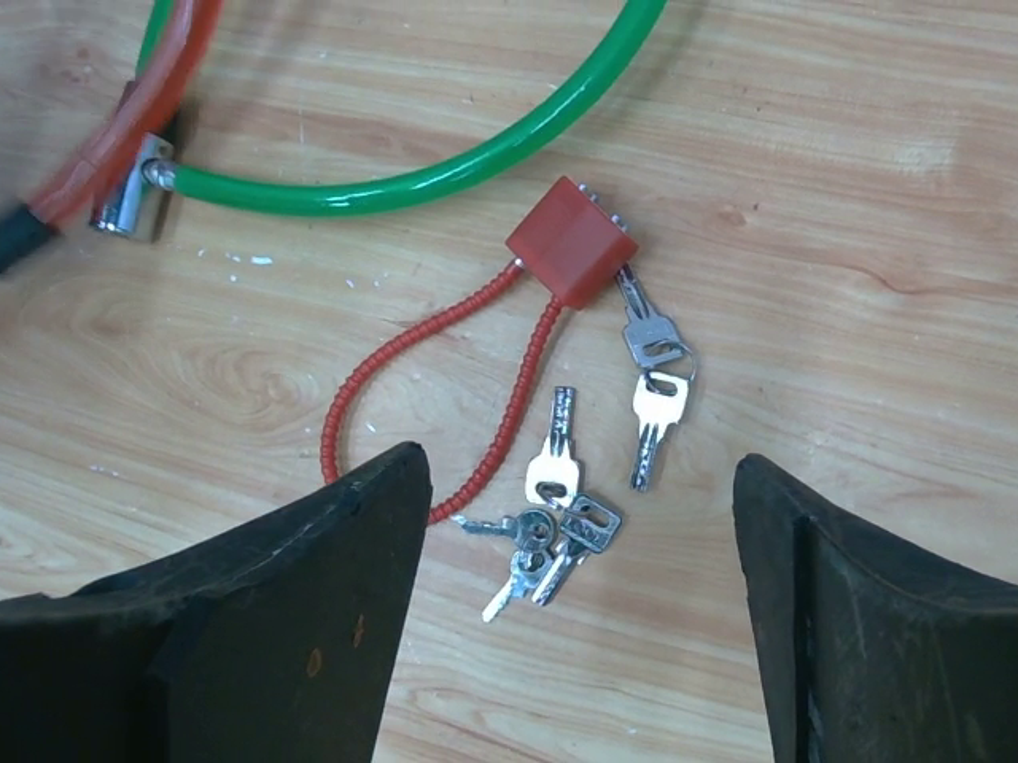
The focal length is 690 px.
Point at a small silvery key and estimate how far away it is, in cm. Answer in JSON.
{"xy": [590, 523], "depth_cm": 22.6}
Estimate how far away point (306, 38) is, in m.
0.264
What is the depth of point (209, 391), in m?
0.257
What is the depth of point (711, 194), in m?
0.235
